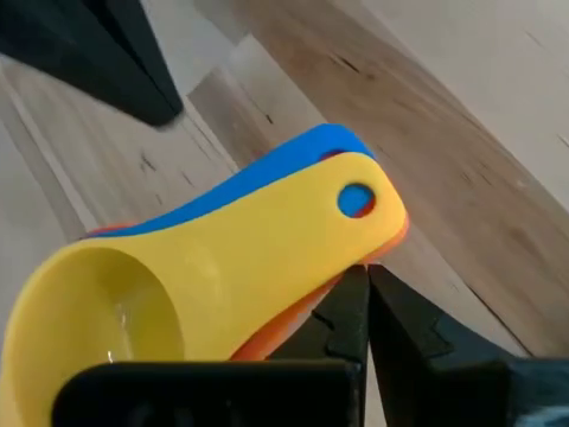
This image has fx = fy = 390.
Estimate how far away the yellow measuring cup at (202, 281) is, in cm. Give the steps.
Actual span: about 12.8 cm
Edges: (3, 355), (403, 207)
Span in the image = sqrt((403 - 3)^2 + (355 - 207)^2) = 427 px
Depth = focal length * actual span / span in the image = 390 * 12.8 / 427 = 11.7 cm
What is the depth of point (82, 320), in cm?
12.4
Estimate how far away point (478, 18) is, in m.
0.149
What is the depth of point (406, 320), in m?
0.070
